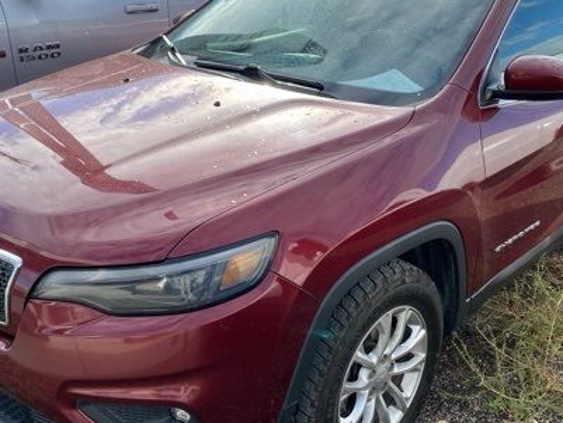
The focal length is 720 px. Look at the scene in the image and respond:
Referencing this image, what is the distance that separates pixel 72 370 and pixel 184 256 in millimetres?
419

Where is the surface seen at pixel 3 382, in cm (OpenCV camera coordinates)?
(-78, 48, 204)

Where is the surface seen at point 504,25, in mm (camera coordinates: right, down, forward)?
(867, -720, 2797)

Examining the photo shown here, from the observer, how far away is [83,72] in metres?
3.14

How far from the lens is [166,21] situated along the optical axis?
497 cm

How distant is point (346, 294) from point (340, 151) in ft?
1.44

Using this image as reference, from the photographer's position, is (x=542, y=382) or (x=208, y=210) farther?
(x=542, y=382)

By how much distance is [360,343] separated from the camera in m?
2.18

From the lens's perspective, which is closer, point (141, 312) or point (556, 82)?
point (141, 312)

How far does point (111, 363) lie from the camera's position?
1846 millimetres

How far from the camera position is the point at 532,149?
2870mm

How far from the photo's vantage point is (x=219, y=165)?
6.97 feet

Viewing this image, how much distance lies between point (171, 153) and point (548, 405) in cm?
180

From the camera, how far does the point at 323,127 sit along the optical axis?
234cm

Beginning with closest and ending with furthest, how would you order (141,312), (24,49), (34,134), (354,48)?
(141,312)
(34,134)
(354,48)
(24,49)

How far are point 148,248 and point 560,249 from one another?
324 centimetres

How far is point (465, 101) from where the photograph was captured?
8.44 feet

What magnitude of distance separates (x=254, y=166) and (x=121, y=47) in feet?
9.79

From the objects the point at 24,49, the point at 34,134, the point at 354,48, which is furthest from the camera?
the point at 24,49

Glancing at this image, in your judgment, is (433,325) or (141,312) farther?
(433,325)

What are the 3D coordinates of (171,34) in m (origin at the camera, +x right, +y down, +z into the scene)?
(-0.53, -0.86, 3.53)

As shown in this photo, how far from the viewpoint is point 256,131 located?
2335 millimetres

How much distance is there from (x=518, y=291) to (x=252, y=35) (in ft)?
6.00
